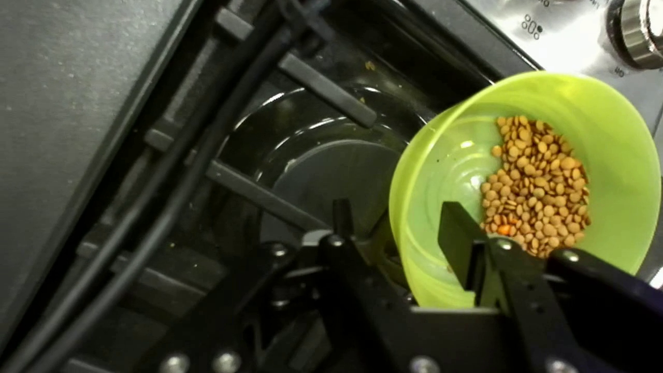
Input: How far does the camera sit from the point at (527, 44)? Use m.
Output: 0.213
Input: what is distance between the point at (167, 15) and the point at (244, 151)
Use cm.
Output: 8.8
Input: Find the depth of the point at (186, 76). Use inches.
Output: 7.3
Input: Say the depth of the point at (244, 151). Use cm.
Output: 23.5
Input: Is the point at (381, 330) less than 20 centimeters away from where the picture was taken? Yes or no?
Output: yes
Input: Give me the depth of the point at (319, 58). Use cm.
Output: 23.8
